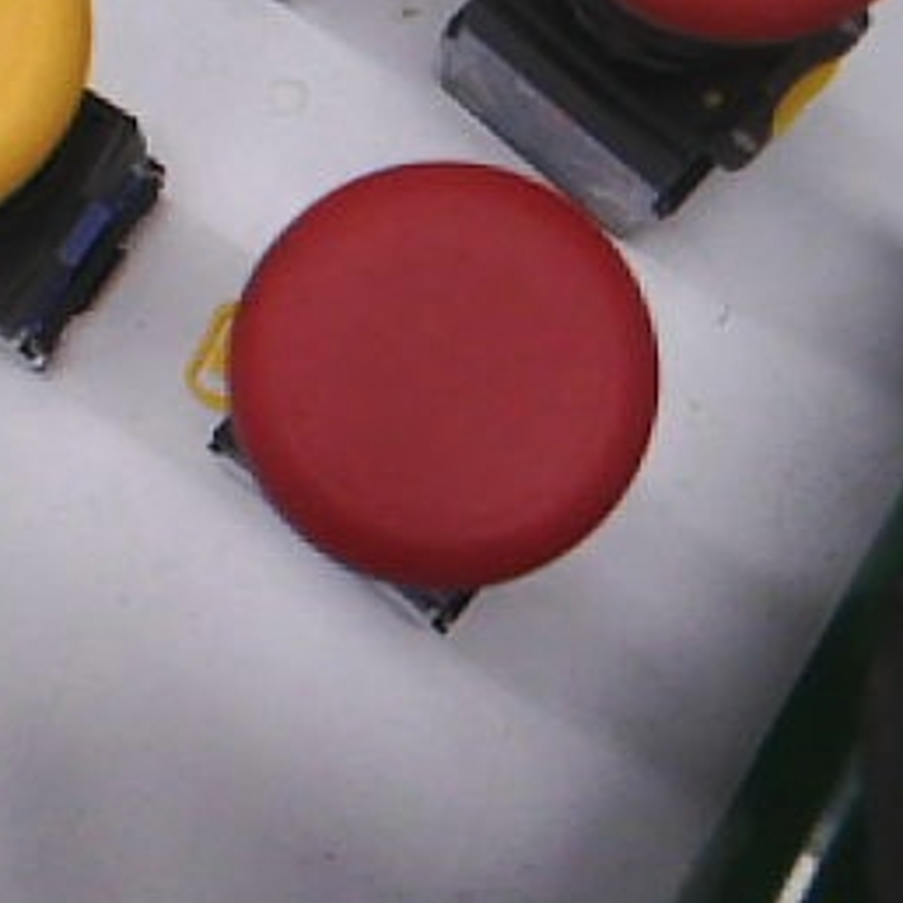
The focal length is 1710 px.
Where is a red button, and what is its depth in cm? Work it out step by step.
Location: (442, 362)
Edges: (232, 378), (656, 378)
Apparent span = 656 - 232 = 424 px
Physical span ≈ 3.7 cm
Distance from the camera = focal length × physical span / apparent span = 1710 × 3.7 / 424 = 14.9 cm
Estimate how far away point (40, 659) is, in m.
0.22
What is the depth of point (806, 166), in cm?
23.3
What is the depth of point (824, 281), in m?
0.23
